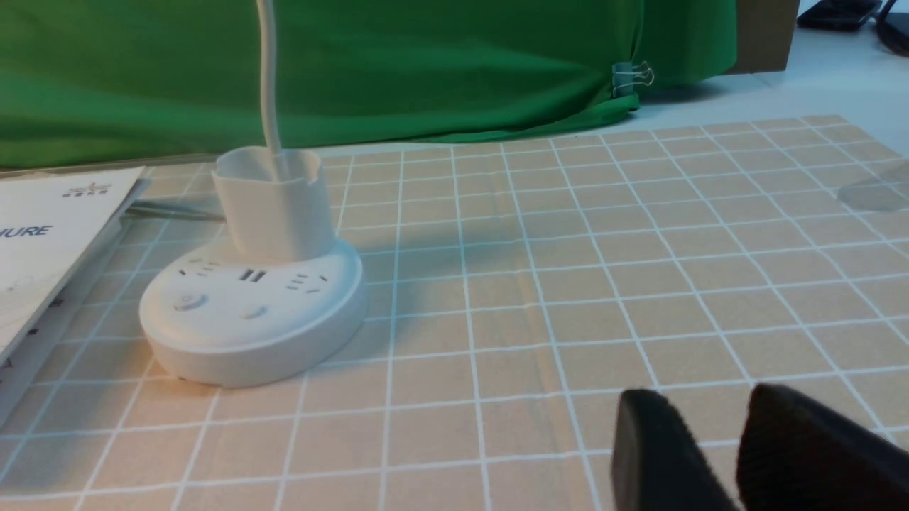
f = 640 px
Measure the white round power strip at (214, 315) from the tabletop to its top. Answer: 3.3 centimeters
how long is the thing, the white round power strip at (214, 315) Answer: 12.9 centimeters
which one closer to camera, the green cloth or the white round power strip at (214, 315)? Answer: the white round power strip
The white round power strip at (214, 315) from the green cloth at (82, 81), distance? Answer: 36.8 centimeters
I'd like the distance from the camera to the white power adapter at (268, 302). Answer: 37.0 centimeters
